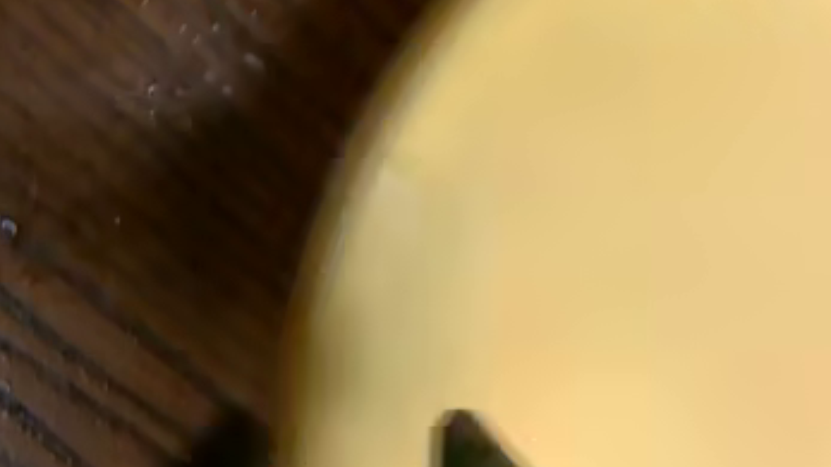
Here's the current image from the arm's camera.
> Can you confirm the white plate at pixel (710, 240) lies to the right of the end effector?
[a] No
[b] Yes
b
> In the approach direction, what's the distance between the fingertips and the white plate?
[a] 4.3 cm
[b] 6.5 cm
b
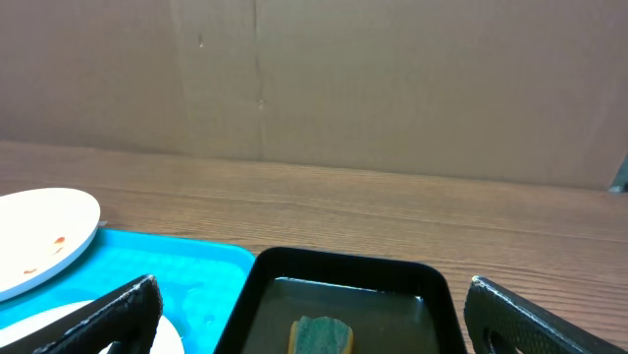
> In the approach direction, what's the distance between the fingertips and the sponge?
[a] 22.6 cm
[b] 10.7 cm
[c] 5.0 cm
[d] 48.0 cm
b
